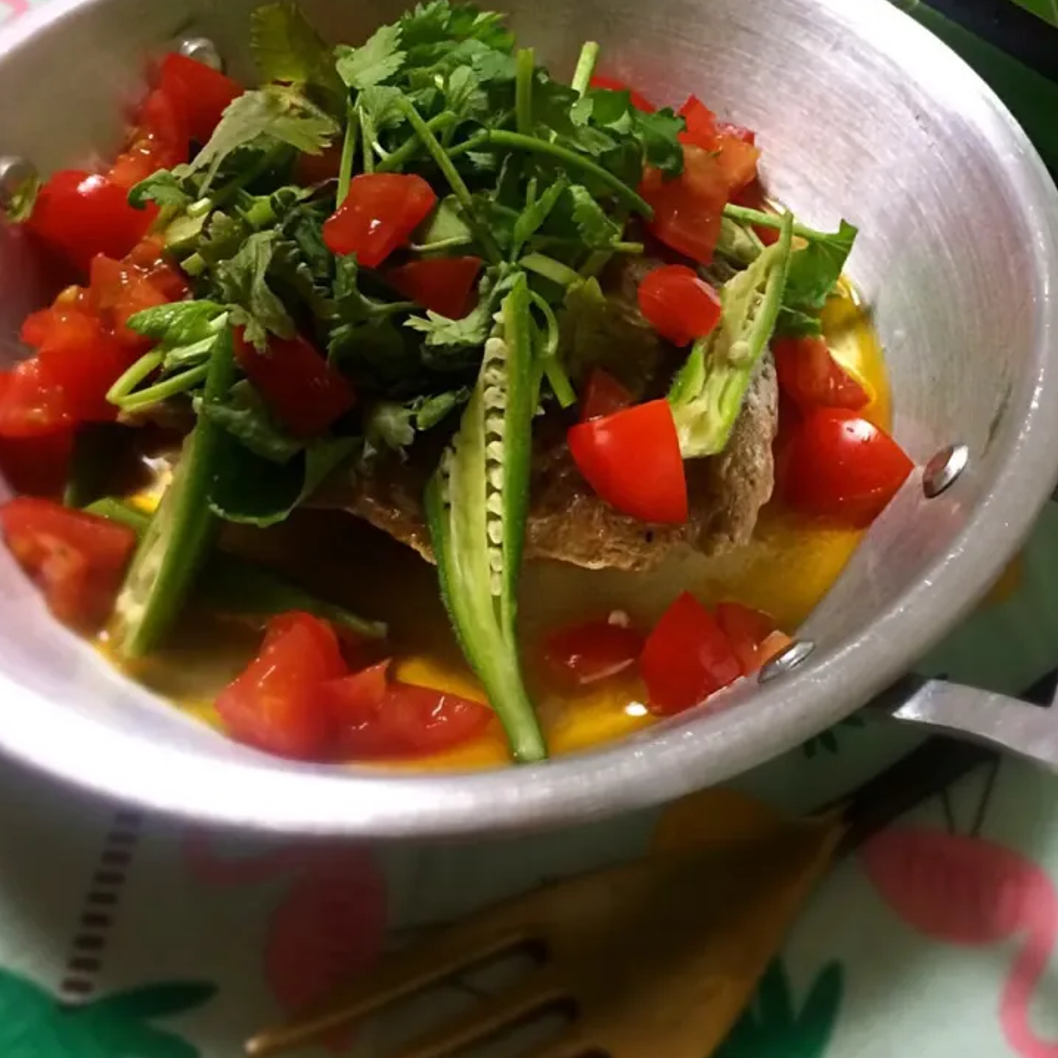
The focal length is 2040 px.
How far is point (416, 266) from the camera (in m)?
0.310
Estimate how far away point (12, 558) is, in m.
0.311
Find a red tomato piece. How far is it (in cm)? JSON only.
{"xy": [415, 725], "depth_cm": 30.2}
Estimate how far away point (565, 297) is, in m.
0.312
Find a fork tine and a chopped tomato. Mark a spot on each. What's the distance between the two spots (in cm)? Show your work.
Fork tine: pixel (433, 1046), depth: about 26.9 cm
Chopped tomato: pixel (287, 689), depth: about 29.5 cm
Offset across the image: about 5.0 cm
Depth offset = 29.5 - 26.9 = 2.6 cm
Straight-line distance = sqrt(offset across the image^2 + depth offset^2) = sqrt(5.0^2 + 2.6^2) = 5.6 cm
